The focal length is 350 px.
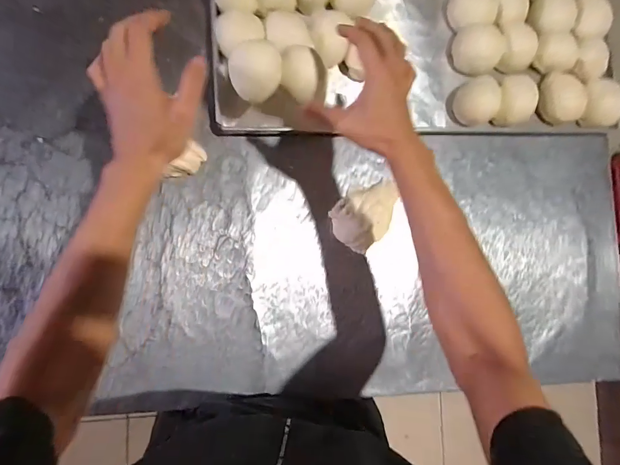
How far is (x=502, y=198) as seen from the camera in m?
0.62

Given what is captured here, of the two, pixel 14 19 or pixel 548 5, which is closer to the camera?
pixel 14 19

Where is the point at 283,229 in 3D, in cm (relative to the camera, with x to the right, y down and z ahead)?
(-4.3, -0.4, 56.1)

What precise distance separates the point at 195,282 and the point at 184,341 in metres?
0.09

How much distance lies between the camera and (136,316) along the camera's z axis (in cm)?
52.1

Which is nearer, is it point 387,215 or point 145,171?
point 145,171

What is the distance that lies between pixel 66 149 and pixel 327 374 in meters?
0.53

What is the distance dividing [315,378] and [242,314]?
0.15 m

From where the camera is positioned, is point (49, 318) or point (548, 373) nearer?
point (49, 318)

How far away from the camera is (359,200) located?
555 millimetres

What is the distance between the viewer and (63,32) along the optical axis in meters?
0.54

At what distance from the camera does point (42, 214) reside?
1.690 ft

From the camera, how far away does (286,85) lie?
0.47m

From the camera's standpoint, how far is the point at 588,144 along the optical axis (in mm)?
651

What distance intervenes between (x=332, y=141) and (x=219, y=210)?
216mm

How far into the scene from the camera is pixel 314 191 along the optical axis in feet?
1.88

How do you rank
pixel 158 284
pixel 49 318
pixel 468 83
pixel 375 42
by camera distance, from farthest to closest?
pixel 468 83 → pixel 158 284 → pixel 375 42 → pixel 49 318

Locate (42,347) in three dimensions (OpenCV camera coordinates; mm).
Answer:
(-223, 96, 292)

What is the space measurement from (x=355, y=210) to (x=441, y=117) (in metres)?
0.23

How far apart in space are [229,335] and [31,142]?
0.41 meters

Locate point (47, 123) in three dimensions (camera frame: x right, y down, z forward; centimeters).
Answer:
(-38.7, -16.1, 51.7)

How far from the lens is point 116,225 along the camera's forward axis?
1.091 feet

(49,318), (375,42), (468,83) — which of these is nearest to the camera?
(49,318)
